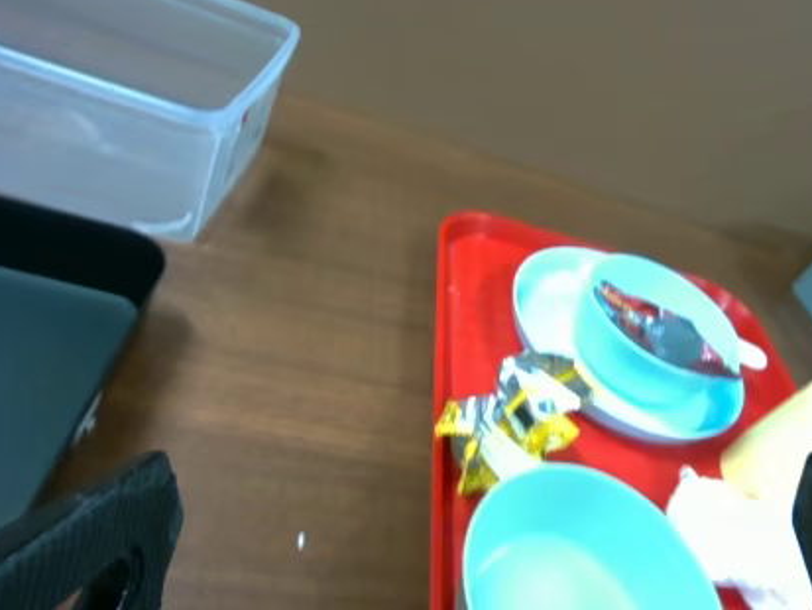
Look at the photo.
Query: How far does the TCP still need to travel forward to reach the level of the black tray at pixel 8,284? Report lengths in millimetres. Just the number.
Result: 210
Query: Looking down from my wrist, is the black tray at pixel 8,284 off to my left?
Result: Yep
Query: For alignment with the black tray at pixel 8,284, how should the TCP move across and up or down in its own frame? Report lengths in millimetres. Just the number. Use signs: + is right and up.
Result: [-245, -81]
